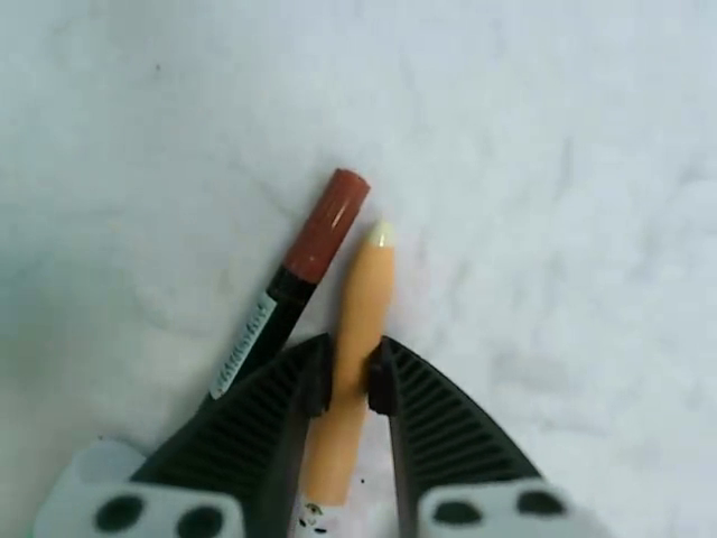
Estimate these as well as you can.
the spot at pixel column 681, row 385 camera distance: 11.9 centimetres
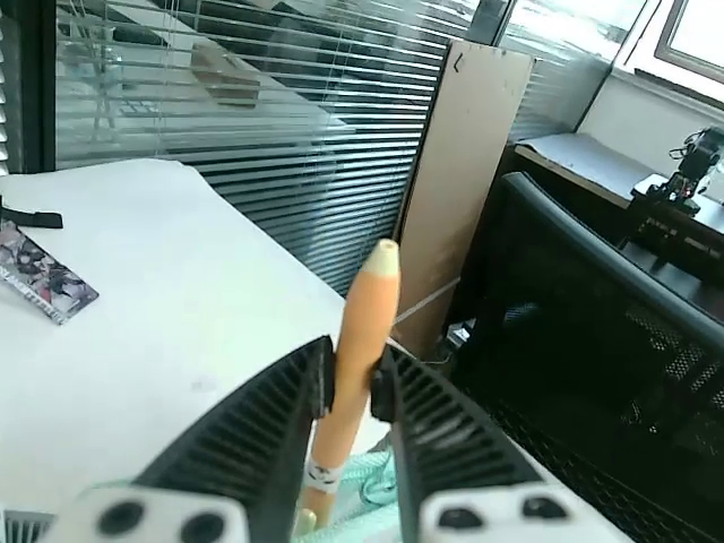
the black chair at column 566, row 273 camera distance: 50.3 centimetres
